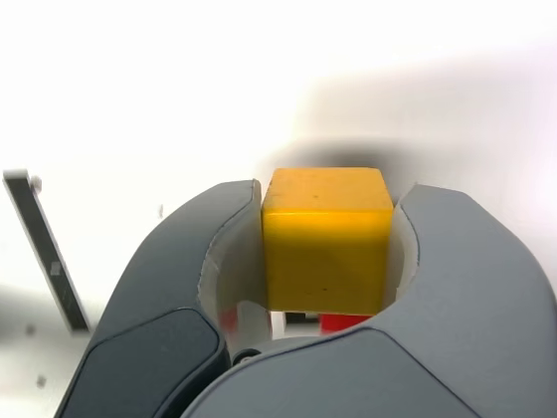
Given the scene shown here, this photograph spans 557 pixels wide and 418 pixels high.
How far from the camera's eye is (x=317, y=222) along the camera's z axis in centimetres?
11.2

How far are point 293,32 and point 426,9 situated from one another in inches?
2.78

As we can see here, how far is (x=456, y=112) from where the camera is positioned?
9.16 inches

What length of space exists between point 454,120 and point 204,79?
0.150 m

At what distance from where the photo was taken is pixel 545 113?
9.08 inches

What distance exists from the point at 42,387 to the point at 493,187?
1.413 ft

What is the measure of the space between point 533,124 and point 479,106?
3.4cm

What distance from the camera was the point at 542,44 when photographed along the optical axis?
0.215 m

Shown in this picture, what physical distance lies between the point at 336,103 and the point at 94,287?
233 mm

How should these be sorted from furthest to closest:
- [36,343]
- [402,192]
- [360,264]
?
[36,343], [402,192], [360,264]

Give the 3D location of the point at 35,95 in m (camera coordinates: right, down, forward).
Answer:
(-0.155, -0.073, 0.242)

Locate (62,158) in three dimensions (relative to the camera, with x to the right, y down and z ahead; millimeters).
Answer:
(-148, -34, 259)

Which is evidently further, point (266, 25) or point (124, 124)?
point (124, 124)

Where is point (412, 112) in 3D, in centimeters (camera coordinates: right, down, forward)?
(7.9, -5.7, 23.4)

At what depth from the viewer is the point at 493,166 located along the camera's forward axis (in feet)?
0.805

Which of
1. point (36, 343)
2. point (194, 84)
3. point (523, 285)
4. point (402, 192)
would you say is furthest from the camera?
point (36, 343)

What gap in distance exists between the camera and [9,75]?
0.237m

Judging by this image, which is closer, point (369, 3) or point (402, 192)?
point (369, 3)

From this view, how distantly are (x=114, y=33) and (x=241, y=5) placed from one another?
0.076 m

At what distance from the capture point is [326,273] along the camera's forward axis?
11.8 centimetres

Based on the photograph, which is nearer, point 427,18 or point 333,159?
point 427,18

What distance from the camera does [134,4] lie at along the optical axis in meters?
0.216

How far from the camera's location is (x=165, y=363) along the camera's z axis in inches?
2.60
